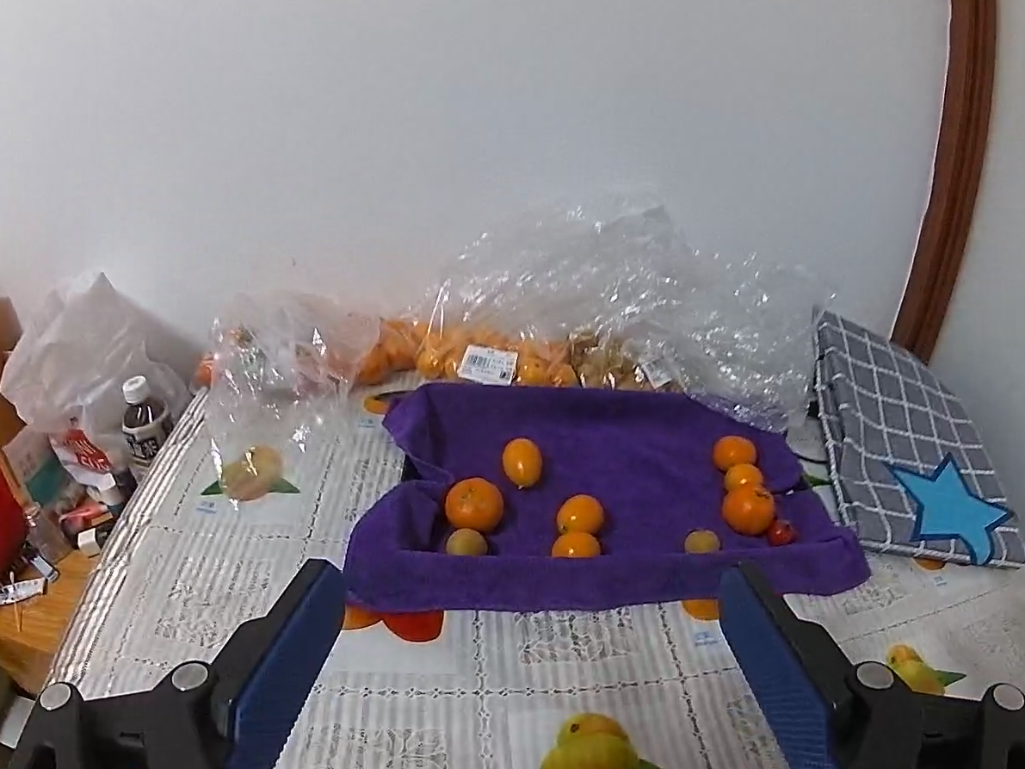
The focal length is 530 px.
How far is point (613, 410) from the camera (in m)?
0.499
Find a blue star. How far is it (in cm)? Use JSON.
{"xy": [949, 511], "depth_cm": 39.8}
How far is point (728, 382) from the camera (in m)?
0.510
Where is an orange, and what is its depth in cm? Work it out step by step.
Position in the image: (471, 503)
Endpoints: (445, 498), (502, 509)
Size in the image = sqrt((502 - 445)^2 + (509 - 498)^2) = 58 px
Physical size: about 4.1 cm
Distance from the camera = focal length * physical size / size in the image = 530 * 4.1 / 58 = 37.5 cm
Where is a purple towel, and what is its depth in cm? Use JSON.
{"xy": [638, 452], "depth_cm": 47.2}
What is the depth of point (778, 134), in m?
0.534
